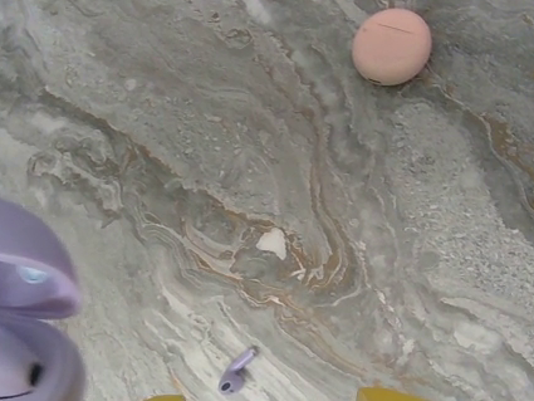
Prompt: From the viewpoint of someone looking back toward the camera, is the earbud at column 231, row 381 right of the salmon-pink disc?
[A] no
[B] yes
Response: B

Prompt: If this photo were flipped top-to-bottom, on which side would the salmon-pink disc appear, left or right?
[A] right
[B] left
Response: A

